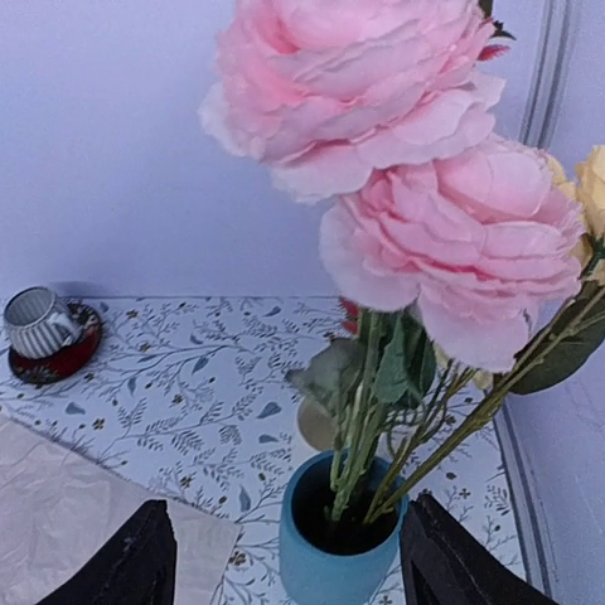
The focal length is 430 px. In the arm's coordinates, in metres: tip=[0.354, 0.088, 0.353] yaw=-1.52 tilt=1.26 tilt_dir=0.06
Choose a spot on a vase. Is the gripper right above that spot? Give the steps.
Vase: pixel (318, 576)
Where the gripper would land: below the picture
Gap right in the picture ≈ 0.011 m
Gap up in the picture ≈ 0.016 m
Picture right, in the arm's axes = (cos(yaw), sin(yaw)) = (cos(-1.52), sin(-1.52)) = (0.051, -0.999)
Picture up, in the arm's axes = (-sin(yaw), cos(yaw)) = (0.999, 0.051)
Move = gap right * picture right + gap up * picture up = 0.011 * (0.051, -0.999) + 0.016 * (0.999, 0.051) = (0.017, -0.010) m
Target = tip + move = (0.354, 0.088) + (0.017, -0.010) = (0.371, 0.078) m
Length of the move = sqrt(0.017^2 + (-0.010)^2) = 0.01972 m
Lined up (within 0.02 m)? 0.01972 < 0.02, so yes
